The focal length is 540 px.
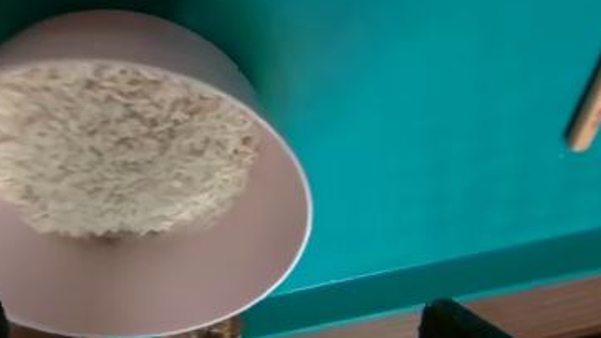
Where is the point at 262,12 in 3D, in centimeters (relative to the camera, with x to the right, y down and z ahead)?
(-1.2, -4.8, 16.2)

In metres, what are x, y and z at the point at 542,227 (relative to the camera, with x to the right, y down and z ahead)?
(0.106, 0.025, 0.261)

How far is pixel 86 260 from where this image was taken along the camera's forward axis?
0.639ft

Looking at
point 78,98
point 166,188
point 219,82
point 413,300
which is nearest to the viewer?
point 219,82

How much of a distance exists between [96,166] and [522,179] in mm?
168

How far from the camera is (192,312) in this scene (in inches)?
7.75

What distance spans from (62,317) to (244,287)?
2.57 inches

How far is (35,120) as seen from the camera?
157mm

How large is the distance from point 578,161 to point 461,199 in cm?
4.6

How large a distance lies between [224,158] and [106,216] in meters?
0.049

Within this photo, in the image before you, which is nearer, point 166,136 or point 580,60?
point 166,136

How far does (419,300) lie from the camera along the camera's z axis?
0.269 meters

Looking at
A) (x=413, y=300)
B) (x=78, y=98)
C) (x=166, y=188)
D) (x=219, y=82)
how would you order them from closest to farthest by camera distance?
(x=219, y=82) → (x=78, y=98) → (x=166, y=188) → (x=413, y=300)

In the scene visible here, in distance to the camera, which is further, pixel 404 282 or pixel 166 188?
pixel 404 282

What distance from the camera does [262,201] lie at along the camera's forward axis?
0.183m

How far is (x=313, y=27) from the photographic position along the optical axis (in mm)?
169

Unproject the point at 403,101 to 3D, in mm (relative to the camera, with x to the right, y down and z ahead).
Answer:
(35, -24, 196)

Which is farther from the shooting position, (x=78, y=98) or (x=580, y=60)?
(x=580, y=60)

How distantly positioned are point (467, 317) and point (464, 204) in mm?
158

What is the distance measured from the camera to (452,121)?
20.6 cm

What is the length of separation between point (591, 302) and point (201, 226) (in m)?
0.230

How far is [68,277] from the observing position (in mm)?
189

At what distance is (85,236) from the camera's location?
0.634 feet
